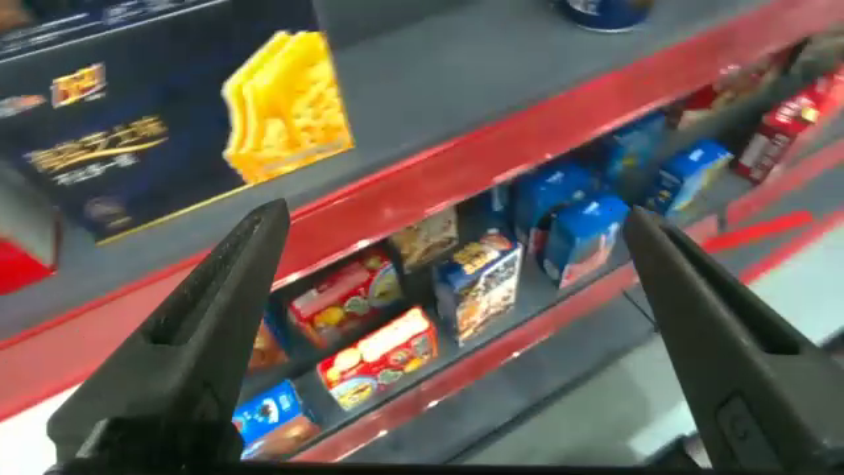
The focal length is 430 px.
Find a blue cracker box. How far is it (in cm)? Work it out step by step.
Position in the image: (587, 223)
Endpoints: (561, 287), (600, 195)
Size in the image = sqrt((600 - 561)**2 + (287 - 195)**2) = 100 px
True size ~ 14.7 cm
Depth = focal length * true size / size in the image = 430 * 14.7 / 100 = 63.2 cm
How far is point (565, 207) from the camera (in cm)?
61.7
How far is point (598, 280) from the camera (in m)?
0.676
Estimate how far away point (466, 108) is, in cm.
29.4
